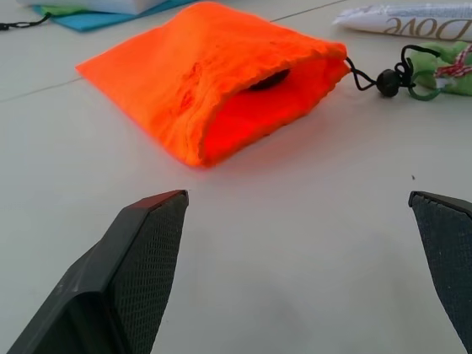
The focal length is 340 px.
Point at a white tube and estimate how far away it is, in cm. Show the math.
Pixel: (463, 21)
Edges: (422, 3), (422, 37)
Size in the image = 37 - 3 = 34 px
Real size ≈ 2.9 cm
Depth = focal length * real size / size in the image = 340 * 2.9 / 34 = 29.0 cm
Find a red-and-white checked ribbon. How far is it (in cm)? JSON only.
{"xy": [458, 69], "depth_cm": 22.1}
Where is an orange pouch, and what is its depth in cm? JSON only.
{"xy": [180, 77], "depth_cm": 20.7}
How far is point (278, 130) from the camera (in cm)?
20.9
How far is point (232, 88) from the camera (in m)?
0.173
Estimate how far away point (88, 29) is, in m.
0.371
